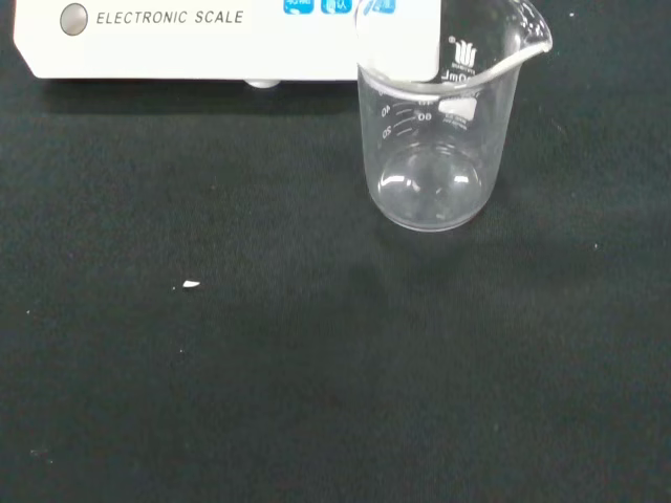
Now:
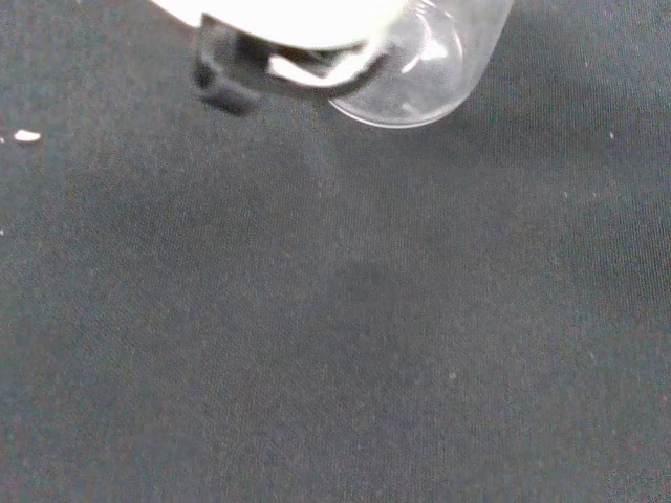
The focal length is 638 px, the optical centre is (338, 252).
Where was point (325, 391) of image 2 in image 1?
[408, 444]
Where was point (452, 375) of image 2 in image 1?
[495, 427]
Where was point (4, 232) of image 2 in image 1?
[185, 350]
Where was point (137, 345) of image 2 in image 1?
[279, 421]
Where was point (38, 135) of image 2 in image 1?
[198, 283]
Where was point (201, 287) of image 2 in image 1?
[317, 378]
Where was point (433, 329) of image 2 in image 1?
[479, 396]
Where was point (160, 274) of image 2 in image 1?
[289, 371]
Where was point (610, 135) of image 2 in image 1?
[595, 245]
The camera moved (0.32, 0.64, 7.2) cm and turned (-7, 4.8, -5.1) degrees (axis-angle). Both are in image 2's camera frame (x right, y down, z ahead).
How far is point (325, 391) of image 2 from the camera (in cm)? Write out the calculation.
Match in image 1: (408, 444)
Lens distortion: small
Without the rotation = (408, 444) rotated by (7, -4.8, 5.1) degrees = (340, 364)
Parallax in y = 364 − 391 = -27 px
Pixels from centre = 364 − 252 = 112 px
Depth = (focal length × move down − pixels from centre × move ahead) ÷ parallax = (638 × 0.64 − 112 × 7.2) ÷ (-27) = (408.32 − 806.4) ÷ (-27) = -398.08 ÷ (-27) = 14.7 cm
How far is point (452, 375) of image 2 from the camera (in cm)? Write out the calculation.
Match in image 1: (495, 427)
Lens distortion: small
Without the rotation = (495, 427) rotated by (7, -4.8, 5.1) degrees = (424, 354)
Parallax in x = 424 − 452 = -28 px
Pixels from centre = 424 − 338 = 86 px
Depth = (focal length × move right − pixels from centre × move ahead) ÷ parallax = (638 × 0.32 − 86 × 7.2) ÷ (-28) = (204.16 − 619.2) ÷ (-28) = -415.04 ÷ (-28) = 14.8 cm
